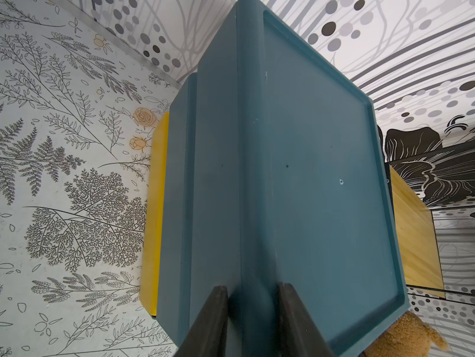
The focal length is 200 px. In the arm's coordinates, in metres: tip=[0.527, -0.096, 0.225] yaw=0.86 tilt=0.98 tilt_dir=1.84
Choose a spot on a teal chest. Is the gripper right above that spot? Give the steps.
Teal chest: at (324, 192)
Going straight down, the gripper lands at: (249, 292)
Gap right in the picture ≈ 0.066 m
Gap up in the picture ≈ 0.055 m
Picture right, in the arm's axes = (cos(yaw), sin(yaw)) = (cos(0.86), sin(0.86)) = (0.652, 0.758)
Picture up, in the arm's axes = (-sin(yaw), cos(yaw)) = (-0.758, 0.652)
Move = gap right × picture right + gap up × picture up = 0.066 × (0.652, 0.758) + 0.055 × (-0.758, 0.652) = (0.001, 0.086) m
New position = tip + move = (0.527, -0.096) + (0.001, 0.086) = (0.528, -0.010) m
Distance to move = √(0.001² + 0.086²) = 0.086 m
Lined up (within 0.02 m)? 0.086 ≥ 0.02, so no
